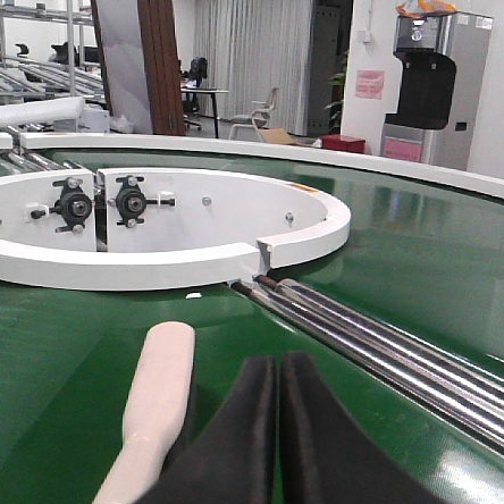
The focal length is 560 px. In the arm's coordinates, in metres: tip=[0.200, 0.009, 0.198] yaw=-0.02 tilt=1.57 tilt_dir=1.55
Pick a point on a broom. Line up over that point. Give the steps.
Broom: at (154, 397)
Spot straight below the gripper: below the image
Gap right in the image: about -0.061 m
Gap up in the image: about 0.187 m
Image right, in the arm's axes = (cos(yaw), sin(yaw)) = (cos(-0.02), sin(-0.02)) = (1.000, -0.020)
Image up, in the arm's axes = (-sin(yaw), cos(yaw)) = (0.020, 1.000)
Move = gap right * image right + gap up * image up = -0.061 * (1.000, -0.020) + 0.187 * (0.020, 1.000) = (-0.057, 0.188) m
Target = tip + move = (0.200, 0.009) + (-0.057, 0.188) = (0.143, 0.197) m
Distance to move = sqrt((-0.057)^2 + 0.188^2) = 0.196 m
Lined up already (within 0.02 m)? 0.196 >= 0.02, so no
